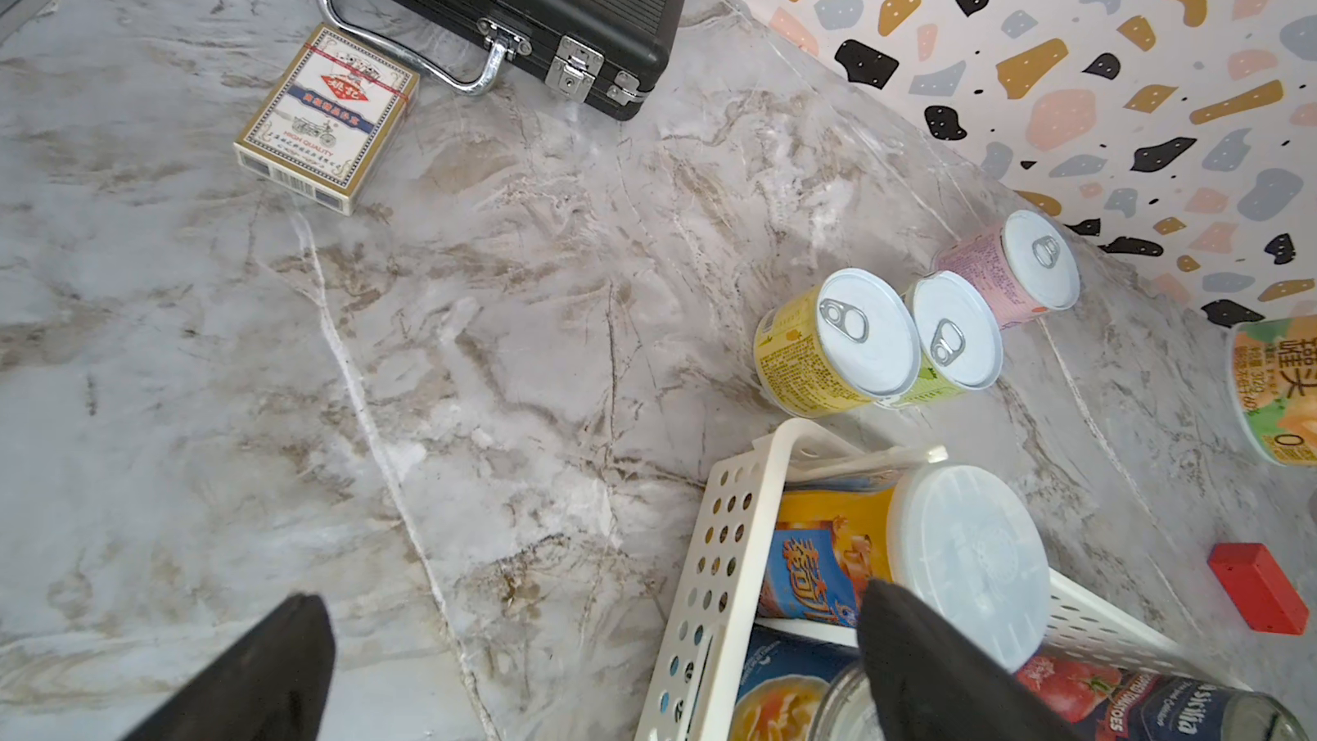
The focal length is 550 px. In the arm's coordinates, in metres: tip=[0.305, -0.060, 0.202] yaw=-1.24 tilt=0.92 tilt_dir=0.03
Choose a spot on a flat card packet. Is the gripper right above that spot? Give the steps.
Flat card packet: pixel (328, 123)
Spot straight below the gripper: (446, 576)
Gap right in the picture ~ -0.085 m
Gap up in the picture ~ 0.205 m
Picture right, in the arm's axes = (cos(yaw), sin(yaw)) = (cos(-1.24), sin(-1.24)) = (0.325, -0.946)
Picture up, in the arm's axes = (-sin(yaw), cos(yaw)) = (0.946, 0.325)
Move = gap right * picture right + gap up * picture up = -0.085 * (0.325, -0.946) + 0.205 * (0.946, 0.325) = (0.166, 0.147) m
New position = tip + move = (0.305, -0.060) + (0.166, 0.147) = (0.471, 0.087) m
Distance to move = sqrt(0.166**2 + 0.147**2) = 0.222 m
Lined up (within 0.02 m)? 0.222 >= 0.02, so no
